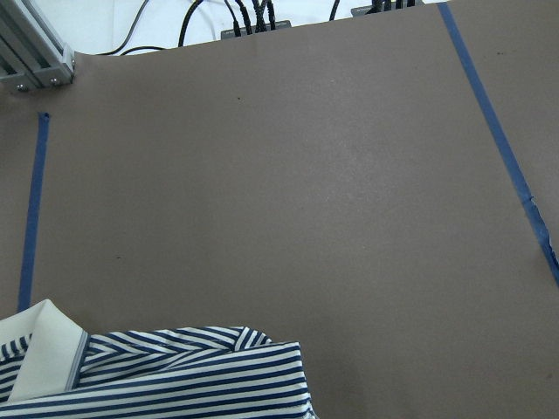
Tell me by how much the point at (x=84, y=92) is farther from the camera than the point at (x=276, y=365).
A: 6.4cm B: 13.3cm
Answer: B
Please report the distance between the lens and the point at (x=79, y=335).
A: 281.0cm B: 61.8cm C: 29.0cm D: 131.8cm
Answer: C
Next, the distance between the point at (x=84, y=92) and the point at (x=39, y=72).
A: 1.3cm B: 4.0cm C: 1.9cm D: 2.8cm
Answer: B
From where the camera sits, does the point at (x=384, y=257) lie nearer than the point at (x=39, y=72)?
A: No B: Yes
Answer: B
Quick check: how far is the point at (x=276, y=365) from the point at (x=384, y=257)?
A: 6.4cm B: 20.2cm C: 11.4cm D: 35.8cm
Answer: C
